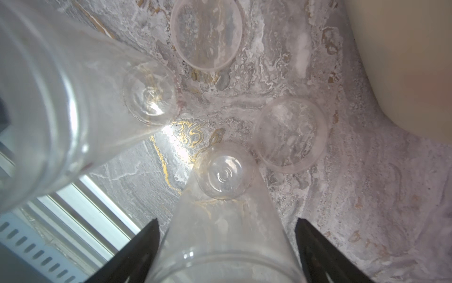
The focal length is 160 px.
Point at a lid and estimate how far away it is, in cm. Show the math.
Position in the image: (291, 130)
Opposite edges: (282, 172), (298, 98)
Apparent size = √((298 - 282)² + (172 - 98)²) = 76 px
True size ≈ 6.9 cm
Depth = focal length × true size / apparent size = 160 × 6.9 / 76 = 14.5 cm
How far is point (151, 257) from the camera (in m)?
0.085
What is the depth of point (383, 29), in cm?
10.6
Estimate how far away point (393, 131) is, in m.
0.155
